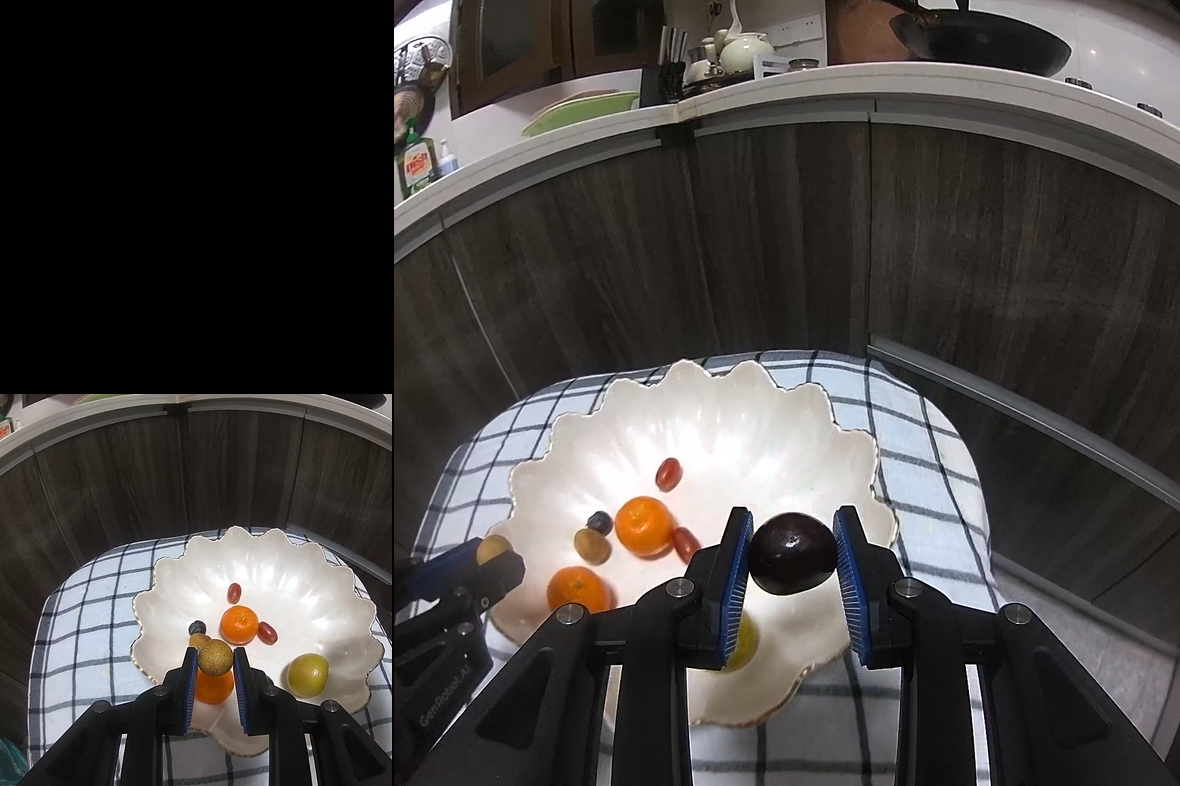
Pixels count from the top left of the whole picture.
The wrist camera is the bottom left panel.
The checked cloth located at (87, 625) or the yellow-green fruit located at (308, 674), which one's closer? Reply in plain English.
The yellow-green fruit is in front.
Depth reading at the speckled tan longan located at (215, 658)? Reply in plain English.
10.9 centimeters or so.
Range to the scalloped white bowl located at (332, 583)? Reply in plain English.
About 23.5 centimeters from the camera.
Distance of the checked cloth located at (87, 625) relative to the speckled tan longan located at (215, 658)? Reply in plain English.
~24.1 centimeters
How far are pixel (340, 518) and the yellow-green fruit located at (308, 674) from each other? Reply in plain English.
About 44.2 centimeters, straight-line.
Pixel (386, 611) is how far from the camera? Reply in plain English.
41.3 centimeters from the camera.
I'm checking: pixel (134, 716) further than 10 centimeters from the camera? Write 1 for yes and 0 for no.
0
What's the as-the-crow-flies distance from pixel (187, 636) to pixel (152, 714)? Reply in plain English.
Somewhere around 18.4 centimeters.
